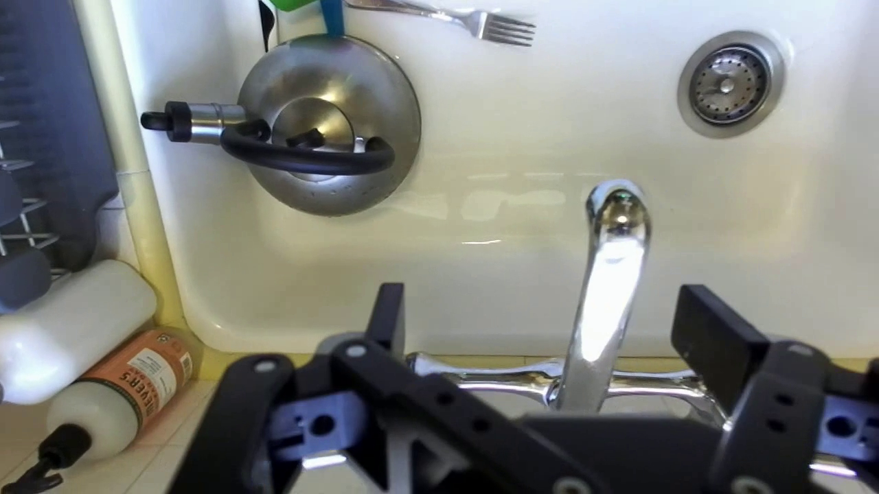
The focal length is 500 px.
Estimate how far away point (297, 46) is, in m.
0.490
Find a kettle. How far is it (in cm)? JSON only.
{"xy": [321, 124], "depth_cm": 45.1}
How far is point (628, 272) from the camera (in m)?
0.239
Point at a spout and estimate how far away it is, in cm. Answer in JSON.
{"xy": [618, 217], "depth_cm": 23.0}
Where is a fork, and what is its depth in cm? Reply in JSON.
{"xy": [496, 28], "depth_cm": 54.2}
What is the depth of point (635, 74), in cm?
55.6
